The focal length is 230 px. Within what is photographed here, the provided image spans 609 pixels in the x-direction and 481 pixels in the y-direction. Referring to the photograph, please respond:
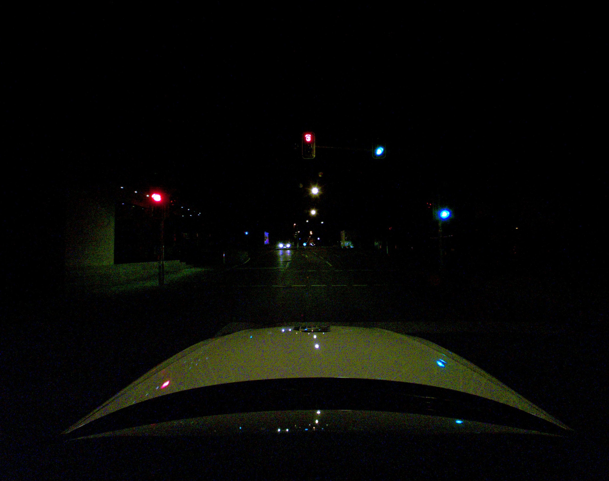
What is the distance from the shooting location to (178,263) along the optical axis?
37.8ft

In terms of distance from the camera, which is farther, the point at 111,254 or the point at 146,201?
the point at 146,201

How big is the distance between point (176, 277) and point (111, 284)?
7.29ft

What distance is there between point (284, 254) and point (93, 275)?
1867 centimetres

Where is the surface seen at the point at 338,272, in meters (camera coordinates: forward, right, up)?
(10.98, 1.45, -1.59)

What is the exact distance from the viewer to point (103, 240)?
742 centimetres

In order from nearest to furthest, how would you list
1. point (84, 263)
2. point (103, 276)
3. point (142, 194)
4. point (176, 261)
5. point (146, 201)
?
point (84, 263)
point (103, 276)
point (142, 194)
point (146, 201)
point (176, 261)

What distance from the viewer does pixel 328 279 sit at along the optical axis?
358 inches

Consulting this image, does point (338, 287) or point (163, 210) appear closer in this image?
point (338, 287)

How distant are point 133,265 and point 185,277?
1.85m

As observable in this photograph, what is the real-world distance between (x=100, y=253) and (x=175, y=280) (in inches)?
96.3

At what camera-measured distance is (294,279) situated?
9130mm

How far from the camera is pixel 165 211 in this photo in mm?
8325

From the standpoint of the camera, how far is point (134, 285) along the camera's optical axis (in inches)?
304

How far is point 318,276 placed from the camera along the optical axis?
9.77 m

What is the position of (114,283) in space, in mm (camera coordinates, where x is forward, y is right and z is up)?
(7768, -6630, -1479)

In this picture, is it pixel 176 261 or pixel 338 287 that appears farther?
pixel 176 261

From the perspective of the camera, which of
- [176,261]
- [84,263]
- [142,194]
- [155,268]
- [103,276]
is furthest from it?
[176,261]

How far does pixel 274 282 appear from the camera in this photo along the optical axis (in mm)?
8448

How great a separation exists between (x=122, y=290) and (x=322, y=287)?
6105mm

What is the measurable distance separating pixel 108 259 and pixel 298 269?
26.0 feet

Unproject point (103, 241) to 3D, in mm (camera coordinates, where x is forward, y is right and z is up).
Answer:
(7419, -6687, -67)

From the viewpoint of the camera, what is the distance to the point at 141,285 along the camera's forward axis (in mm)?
7759
